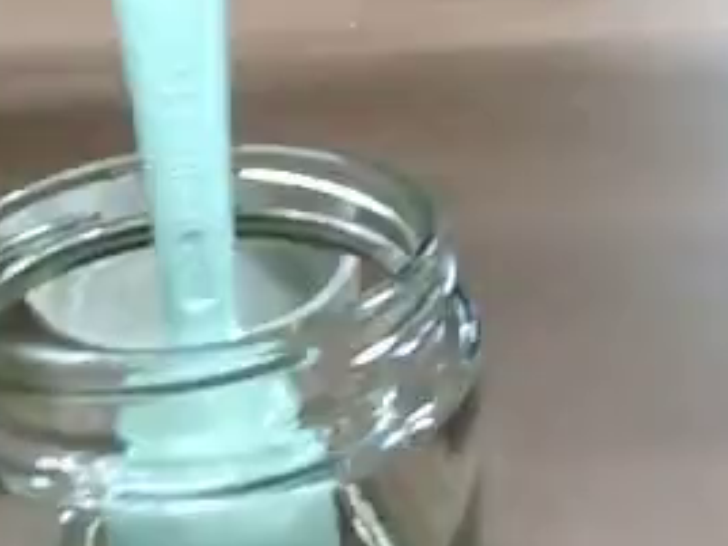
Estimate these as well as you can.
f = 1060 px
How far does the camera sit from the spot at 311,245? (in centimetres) 19.7 centimetres
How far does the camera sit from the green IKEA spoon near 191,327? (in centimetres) 16.3 centimetres
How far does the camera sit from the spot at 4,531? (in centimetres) 15.4 centimetres
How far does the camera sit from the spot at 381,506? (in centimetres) 16.2 centimetres
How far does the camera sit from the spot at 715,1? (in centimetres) 55.3 centimetres
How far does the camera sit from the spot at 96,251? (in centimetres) 18.7 centimetres
